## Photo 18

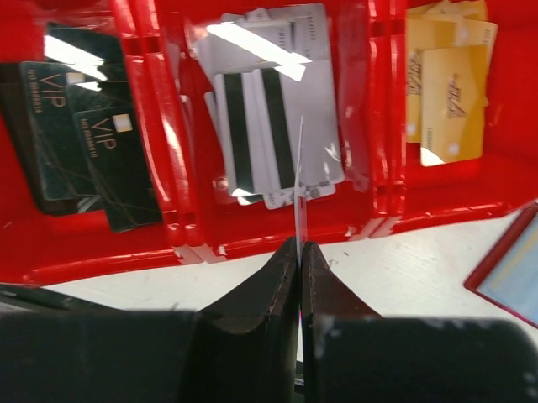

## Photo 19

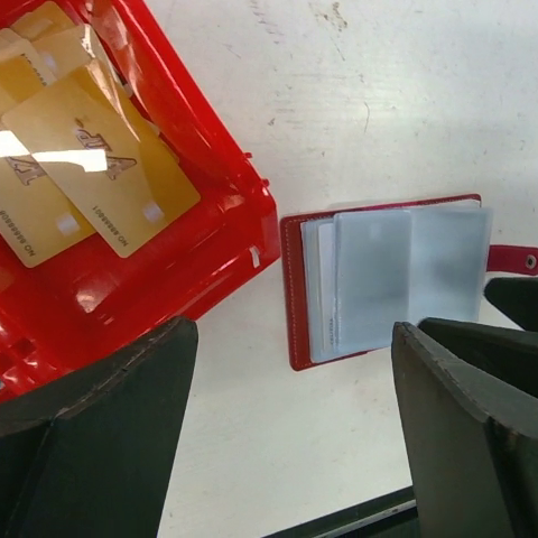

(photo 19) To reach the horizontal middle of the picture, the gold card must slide right.
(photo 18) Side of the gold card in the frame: right.
